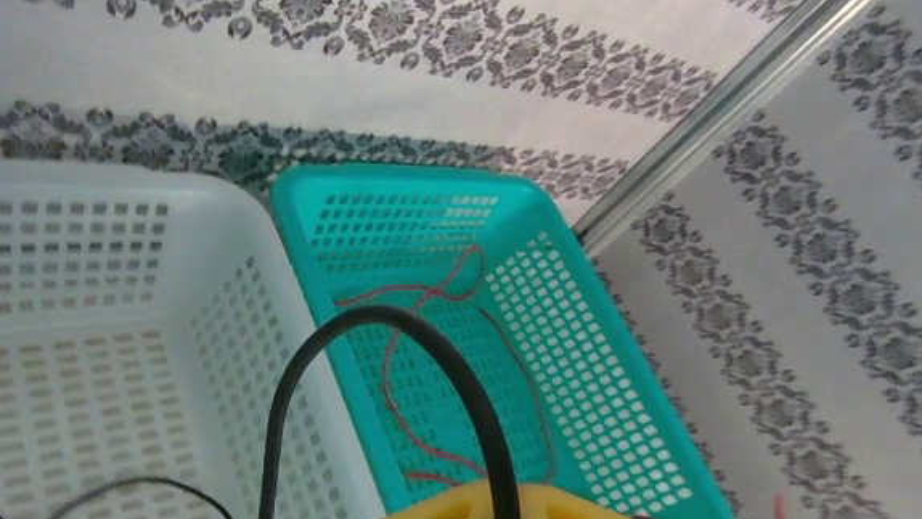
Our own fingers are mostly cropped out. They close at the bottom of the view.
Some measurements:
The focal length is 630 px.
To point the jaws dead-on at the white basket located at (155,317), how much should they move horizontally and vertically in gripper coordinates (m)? left: 0.228, down: 0.124
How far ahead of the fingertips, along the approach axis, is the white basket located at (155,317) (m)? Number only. 0.284
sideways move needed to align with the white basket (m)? left: 0.228
